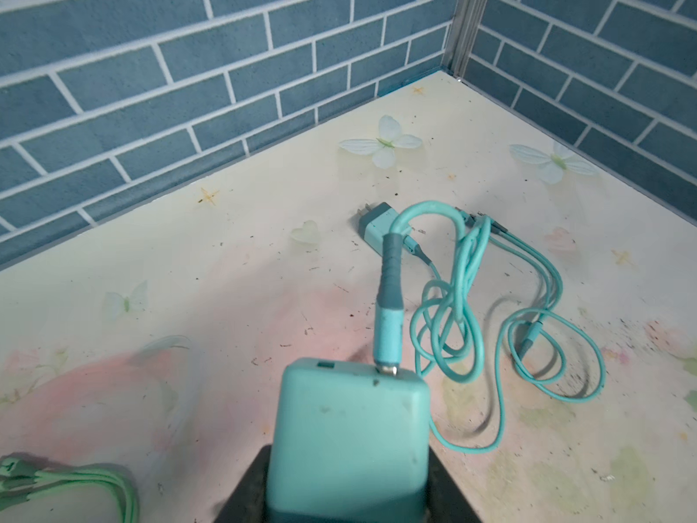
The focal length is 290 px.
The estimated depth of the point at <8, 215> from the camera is 31 cm.
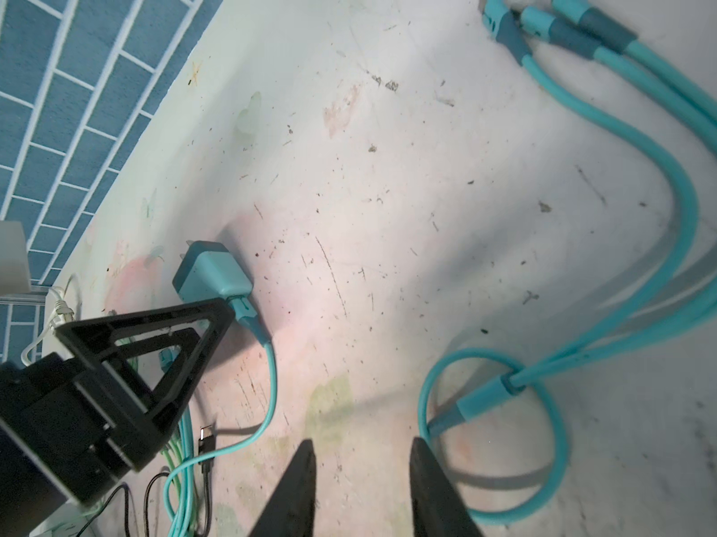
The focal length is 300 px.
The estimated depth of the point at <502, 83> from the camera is 13 cm.
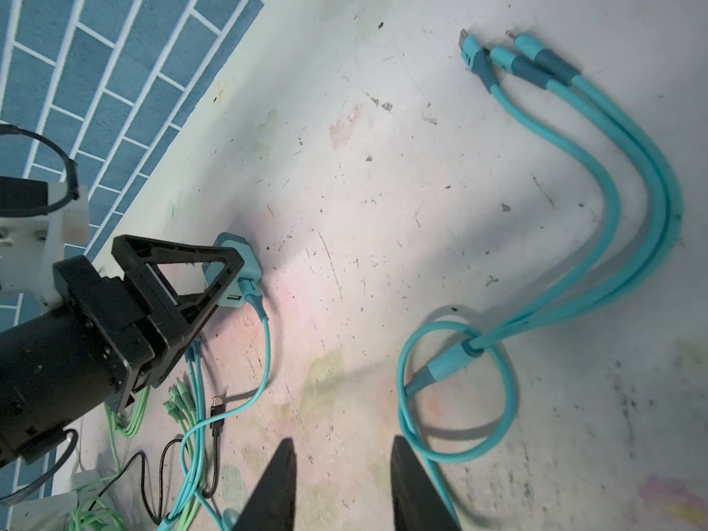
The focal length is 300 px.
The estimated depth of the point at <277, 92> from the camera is 29 cm.
